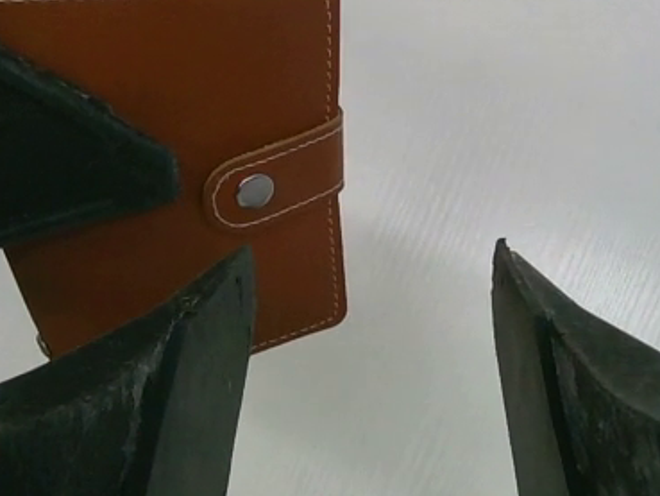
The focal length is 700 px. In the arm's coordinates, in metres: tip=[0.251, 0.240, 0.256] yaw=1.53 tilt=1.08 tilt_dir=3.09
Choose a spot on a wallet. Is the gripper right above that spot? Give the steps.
Wallet: pixel (206, 38)
Going straight down, the gripper lands at: (389, 307)
Offset right in the picture ≈ -0.033 m
Offset up in the picture ≈ 0.048 m
Picture right, in the arm's axes = (cos(yaw), sin(yaw)) = (cos(1.53), sin(1.53)) = (0.041, 0.999)
Picture up, in the arm's axes = (-sin(yaw), cos(yaw)) = (-0.999, 0.041)
Move = offset right * picture right + offset up * picture up = -0.033 * (0.041, 0.999) + 0.048 * (-0.999, 0.041) = (-0.049, -0.031) m
Goal = tip + move = (0.251, 0.240) + (-0.049, -0.031) = (0.202, 0.209) m
Distance to move = sqrt((-0.049)^2 + (-0.031)^2) = 0.058 m
Lined up (within 0.02 m)? 0.058 >= 0.02, so no
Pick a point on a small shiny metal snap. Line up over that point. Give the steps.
Small shiny metal snap: pixel (254, 192)
Going straight down, the gripper lands at: (389, 307)
Offset right in the picture ≈ -0.028 m
Offset up in the picture ≈ 0.020 m
Picture right, in the arm's axes = (cos(yaw), sin(yaw)) = (cos(1.53), sin(1.53)) = (0.041, 0.999)
Picture up, in the arm's axes = (-sin(yaw), cos(yaw)) = (-0.999, 0.041)
Move = offset right * picture right + offset up * picture up = -0.028 * (0.041, 0.999) + 0.020 * (-0.999, 0.041) = (-0.021, -0.027) m
Goal = tip + move = (0.251, 0.240) + (-0.021, -0.027) = (0.230, 0.213) m
Distance to move = sqrt((-0.021)^2 + (-0.027)^2) = 0.034 m
Lined up already (within 0.02 m)? 0.034 >= 0.02, so no
